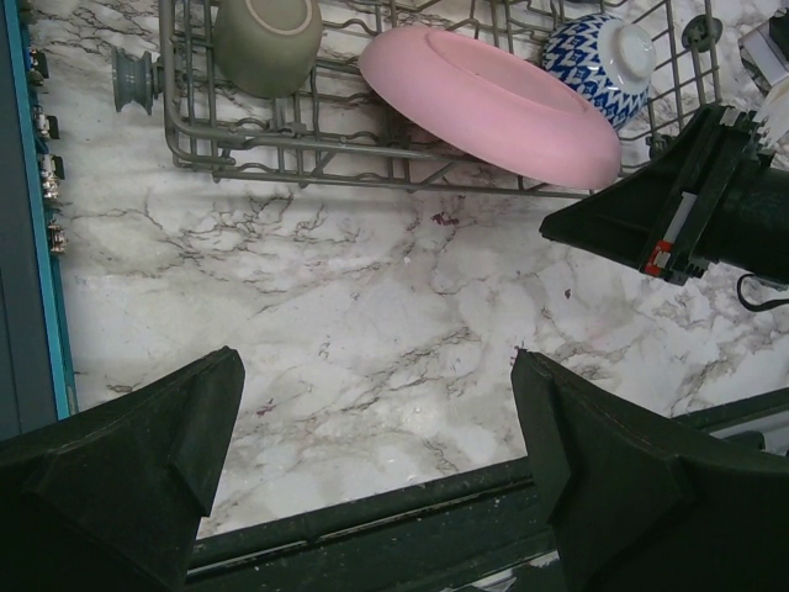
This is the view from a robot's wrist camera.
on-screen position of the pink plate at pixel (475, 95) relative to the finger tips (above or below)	above
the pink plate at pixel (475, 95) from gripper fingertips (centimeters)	19
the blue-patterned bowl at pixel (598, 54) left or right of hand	right
